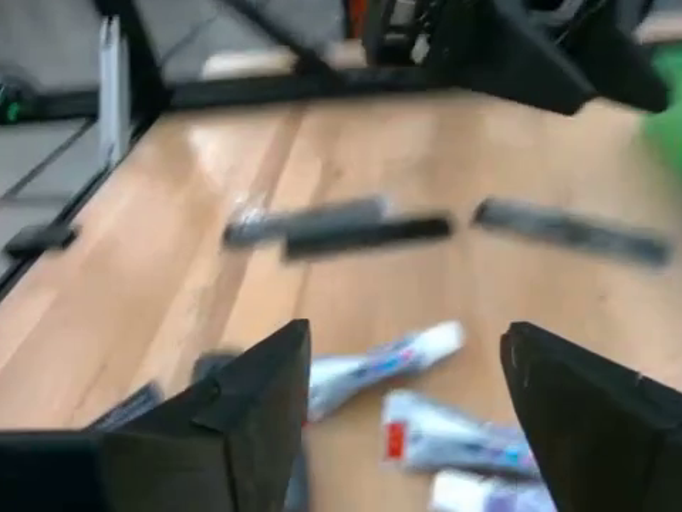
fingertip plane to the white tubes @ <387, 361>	10.2 cm
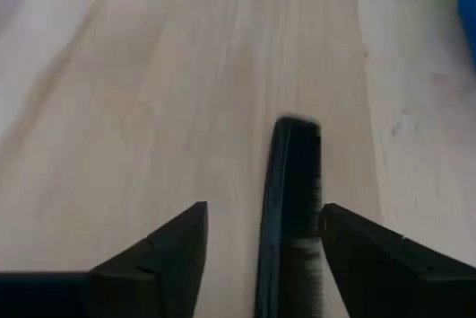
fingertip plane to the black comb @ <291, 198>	3.4 cm
